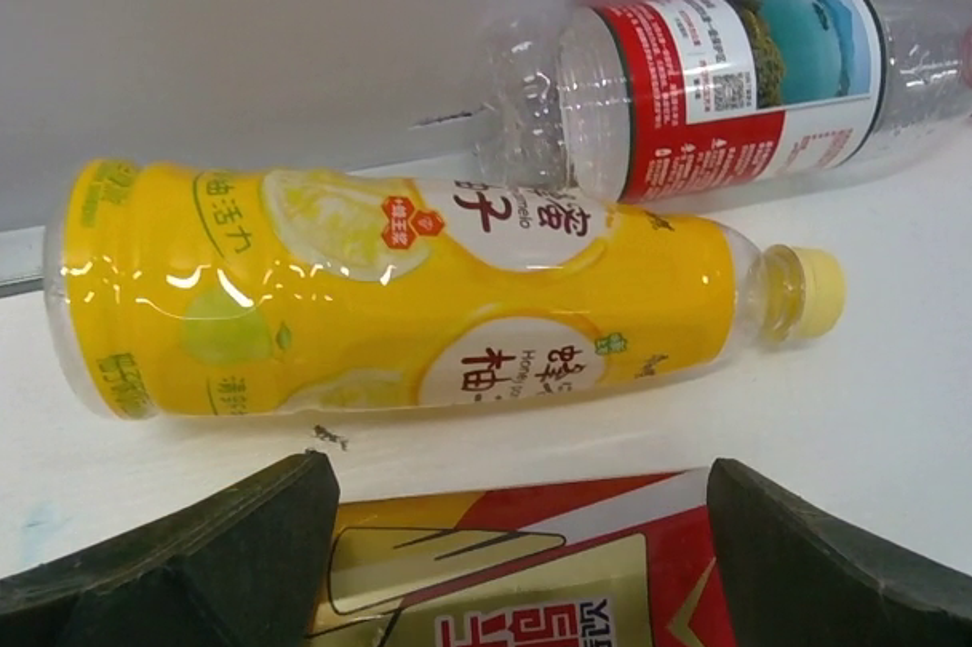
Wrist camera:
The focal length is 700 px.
> gripper needs to line up with the yellow bottle at (397,288) — move left or right?
left
> If the robot picked up the red-and-gold bottle at (525,639), which way would it have to carry it in the image to reach the yellow bottle at (397,288), down or up?
up
